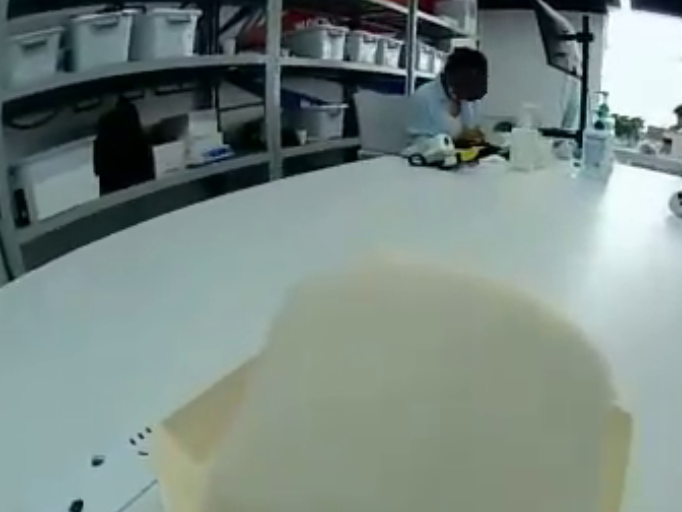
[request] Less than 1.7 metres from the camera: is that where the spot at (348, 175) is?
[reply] Yes
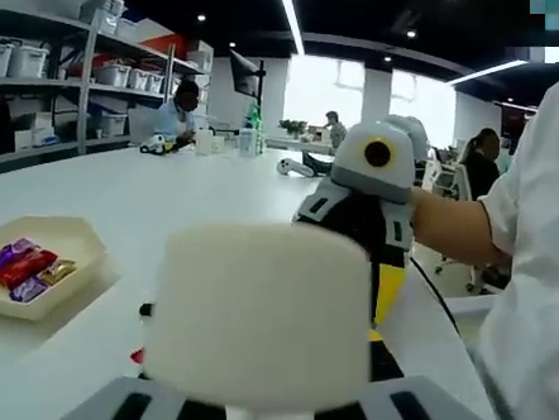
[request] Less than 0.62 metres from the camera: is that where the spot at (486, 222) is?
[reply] Yes
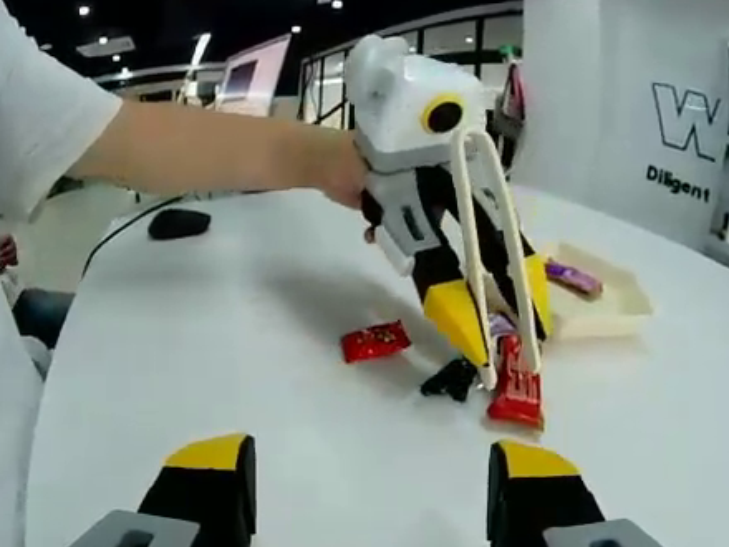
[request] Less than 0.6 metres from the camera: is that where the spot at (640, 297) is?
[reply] Yes
